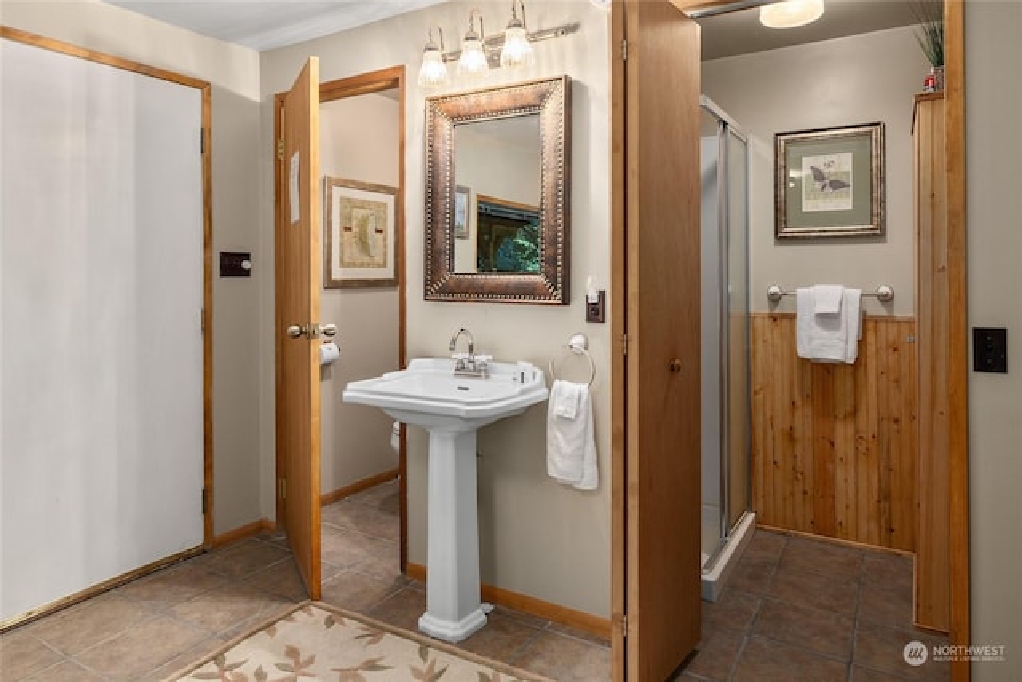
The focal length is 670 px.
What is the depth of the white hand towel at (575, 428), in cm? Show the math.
Edges: (567, 380), (573, 488)
Actual size ≈ 39.0 cm
Size in the image = √((573 − 567)² + (488 − 380)²) = 108 px
Distance from the camera = focal length × actual size / size in the image = 670 × 39.0 / 108 = 241.9 cm
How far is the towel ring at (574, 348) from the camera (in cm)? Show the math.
Edges: (586, 336), (586, 384)
Actual size ≈ 17.8 cm
Size in the image = 384 − 336 = 48 px
Distance from the camera = focal length × actual size / size in the image = 670 × 17.8 / 48 = 248.5 cm
